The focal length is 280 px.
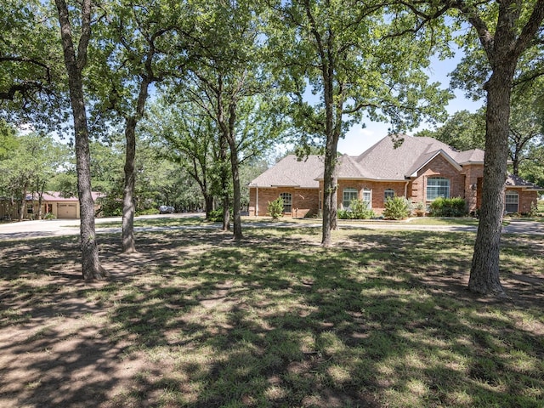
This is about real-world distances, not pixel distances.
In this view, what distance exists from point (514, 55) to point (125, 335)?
792 centimetres

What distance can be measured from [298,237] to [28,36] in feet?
39.1

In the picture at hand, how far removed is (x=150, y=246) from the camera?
36.4 ft

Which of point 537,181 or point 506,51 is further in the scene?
point 537,181

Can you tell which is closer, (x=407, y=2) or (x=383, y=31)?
(x=407, y=2)

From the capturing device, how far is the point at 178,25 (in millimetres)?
8391

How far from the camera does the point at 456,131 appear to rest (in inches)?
1400

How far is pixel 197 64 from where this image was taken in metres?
9.77

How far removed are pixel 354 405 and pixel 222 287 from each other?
3807 mm

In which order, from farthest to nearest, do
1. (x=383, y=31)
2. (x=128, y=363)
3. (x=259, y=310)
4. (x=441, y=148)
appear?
(x=441, y=148)
(x=383, y=31)
(x=259, y=310)
(x=128, y=363)

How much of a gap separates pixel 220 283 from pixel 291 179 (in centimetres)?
2141

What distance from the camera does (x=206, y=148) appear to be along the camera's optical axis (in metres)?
21.0

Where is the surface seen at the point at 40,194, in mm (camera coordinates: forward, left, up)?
(36281, 29771, 1256)

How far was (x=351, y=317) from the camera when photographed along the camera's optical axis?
439 cm

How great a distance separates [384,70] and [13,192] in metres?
40.6

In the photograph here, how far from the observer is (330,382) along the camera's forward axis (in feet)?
9.30

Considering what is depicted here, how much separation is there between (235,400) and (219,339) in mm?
1174

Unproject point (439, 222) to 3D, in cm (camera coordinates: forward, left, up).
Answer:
(1975, -1175, -128)

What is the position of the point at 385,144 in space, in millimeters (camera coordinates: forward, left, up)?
(28391, -11413, 5942)

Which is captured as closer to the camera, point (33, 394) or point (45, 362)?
point (33, 394)

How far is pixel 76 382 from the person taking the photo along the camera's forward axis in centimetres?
284

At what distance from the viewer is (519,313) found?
4.47 metres

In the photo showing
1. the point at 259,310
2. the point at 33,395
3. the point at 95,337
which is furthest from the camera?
the point at 259,310
